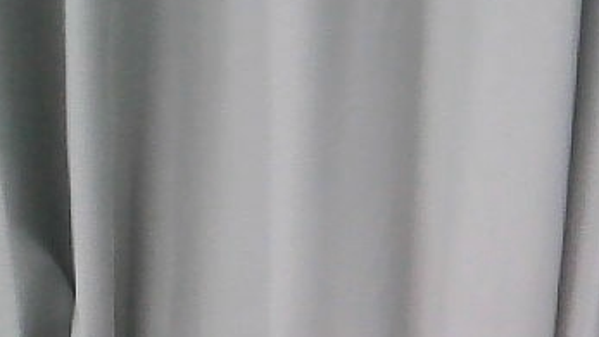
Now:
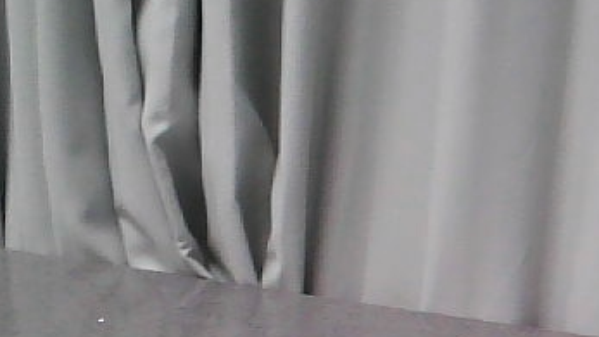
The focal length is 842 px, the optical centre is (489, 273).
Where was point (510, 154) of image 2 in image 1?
[358, 277]
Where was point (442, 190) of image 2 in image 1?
[283, 324]
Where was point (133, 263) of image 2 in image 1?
out of view
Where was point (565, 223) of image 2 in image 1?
out of view
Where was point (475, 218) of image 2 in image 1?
out of view
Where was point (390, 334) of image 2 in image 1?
out of view
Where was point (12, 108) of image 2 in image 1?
out of view
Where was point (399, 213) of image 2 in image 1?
out of view
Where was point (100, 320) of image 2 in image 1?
out of view
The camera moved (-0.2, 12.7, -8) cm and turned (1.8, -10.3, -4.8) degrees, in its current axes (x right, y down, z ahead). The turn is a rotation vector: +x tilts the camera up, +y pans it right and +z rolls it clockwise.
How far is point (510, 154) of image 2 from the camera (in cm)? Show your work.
In image 1: (358, 277)
Lens distortion: small
Without the rotation = (358, 277) rotated by (-1.8, 10.3, 4.8) degrees = (509, 299)
Disparity in y = 299 − 154 = 145 px
Pixels from centre = 299 − 273 = 26 px
Depth = (focal length × move down − pixels from centre × move ahead) / disparity = (842 × 12.7 − 26 × (-8)) / 145 = (10693.4 − (-208)) / 145 = 10901.4 / 145 = 75.2 cm
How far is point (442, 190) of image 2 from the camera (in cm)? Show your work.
In image 1: (283, 324)
Lens distortion: small
Without the rotation = (283, 324) rotated by (-1.8, 10.3, 4.8) degrees = (433, 338)
Disparity in y = 338 − 190 = 148 px
Pixels from centre = 338 − 273 = 65 px
Depth = (focal length × move down − pixels from centre × move ahead) / disparity = (842 × 12.7 − 65 × (-8)) / 148 = (10693.4 − (-520)) / 148 = 11213.4 / 148 = 75.8 cm
